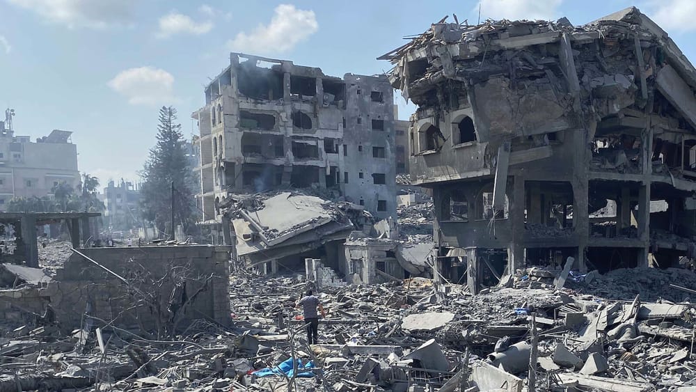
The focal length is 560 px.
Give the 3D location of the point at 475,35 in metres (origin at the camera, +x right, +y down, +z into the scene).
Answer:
(4.90, -6.17, 21.44)

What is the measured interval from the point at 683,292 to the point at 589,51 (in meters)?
9.85

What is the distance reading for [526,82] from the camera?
21672 mm

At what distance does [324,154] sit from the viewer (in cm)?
4375

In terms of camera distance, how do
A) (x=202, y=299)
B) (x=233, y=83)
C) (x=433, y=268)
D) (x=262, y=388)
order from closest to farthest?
(x=262, y=388) → (x=202, y=299) → (x=433, y=268) → (x=233, y=83)

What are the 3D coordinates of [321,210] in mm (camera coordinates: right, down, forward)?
(-1517, 849, 32312)

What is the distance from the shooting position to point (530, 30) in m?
21.4

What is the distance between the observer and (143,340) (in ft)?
43.1

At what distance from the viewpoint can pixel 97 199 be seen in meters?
74.0

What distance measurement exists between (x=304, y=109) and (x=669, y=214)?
84.4 feet

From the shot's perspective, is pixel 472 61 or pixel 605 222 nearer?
pixel 472 61

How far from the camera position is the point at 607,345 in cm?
1296

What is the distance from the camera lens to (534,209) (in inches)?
1004

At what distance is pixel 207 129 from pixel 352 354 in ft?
121

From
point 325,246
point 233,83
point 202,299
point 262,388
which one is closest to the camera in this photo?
point 262,388

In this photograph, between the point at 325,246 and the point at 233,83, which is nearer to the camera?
the point at 325,246

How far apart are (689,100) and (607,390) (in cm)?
2026

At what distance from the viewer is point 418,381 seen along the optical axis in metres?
10.5

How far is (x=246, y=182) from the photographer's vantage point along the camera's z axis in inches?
1656

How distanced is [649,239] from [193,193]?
50.8 m

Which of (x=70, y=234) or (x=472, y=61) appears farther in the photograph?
(x=70, y=234)

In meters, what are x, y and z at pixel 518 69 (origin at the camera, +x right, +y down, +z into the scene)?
(6.59, -4.88, 21.53)

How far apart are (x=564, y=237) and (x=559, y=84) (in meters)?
6.16
